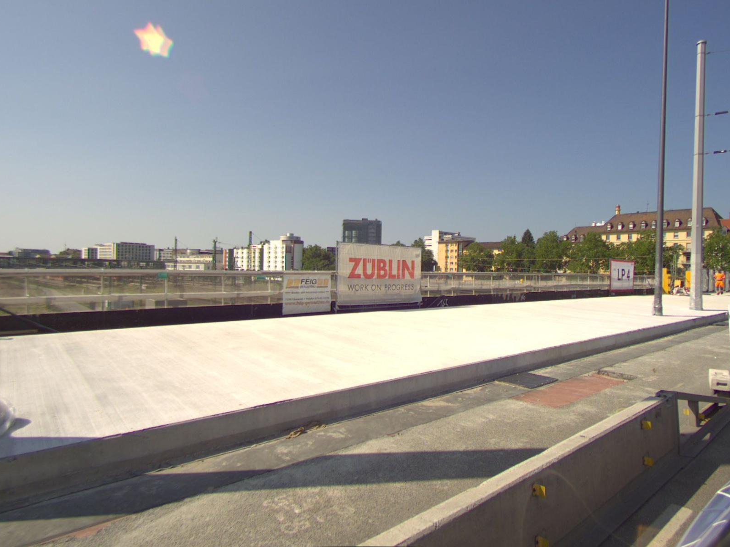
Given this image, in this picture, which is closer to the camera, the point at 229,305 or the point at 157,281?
the point at 157,281

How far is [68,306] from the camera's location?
8.53 meters

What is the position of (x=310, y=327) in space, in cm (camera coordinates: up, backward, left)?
(-105, -907, 108)

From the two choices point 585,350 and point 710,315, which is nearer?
point 585,350

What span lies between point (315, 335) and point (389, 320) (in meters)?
2.66

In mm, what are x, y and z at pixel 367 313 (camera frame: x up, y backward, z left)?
(-994, -11686, -65)

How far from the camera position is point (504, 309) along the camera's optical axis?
13884 millimetres

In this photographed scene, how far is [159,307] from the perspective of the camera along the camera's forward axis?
31.6 feet

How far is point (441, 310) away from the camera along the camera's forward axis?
42.4 feet

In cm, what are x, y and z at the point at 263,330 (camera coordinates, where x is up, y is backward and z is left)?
(-104, -864, 193)

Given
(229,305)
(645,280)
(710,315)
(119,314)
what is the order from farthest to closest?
(645,280)
(710,315)
(229,305)
(119,314)

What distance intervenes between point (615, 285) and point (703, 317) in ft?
36.9

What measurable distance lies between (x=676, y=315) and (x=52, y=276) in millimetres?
16055

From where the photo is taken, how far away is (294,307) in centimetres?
1169

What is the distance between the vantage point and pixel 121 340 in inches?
287

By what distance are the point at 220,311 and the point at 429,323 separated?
4.80 meters

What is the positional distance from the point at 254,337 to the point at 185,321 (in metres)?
2.86

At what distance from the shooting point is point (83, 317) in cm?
867

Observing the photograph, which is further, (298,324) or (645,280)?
(645,280)

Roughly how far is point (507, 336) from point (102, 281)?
799 cm

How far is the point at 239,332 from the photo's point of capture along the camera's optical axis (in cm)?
830

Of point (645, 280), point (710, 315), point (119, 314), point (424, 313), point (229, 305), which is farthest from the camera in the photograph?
point (645, 280)

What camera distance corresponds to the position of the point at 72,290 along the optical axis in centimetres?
854
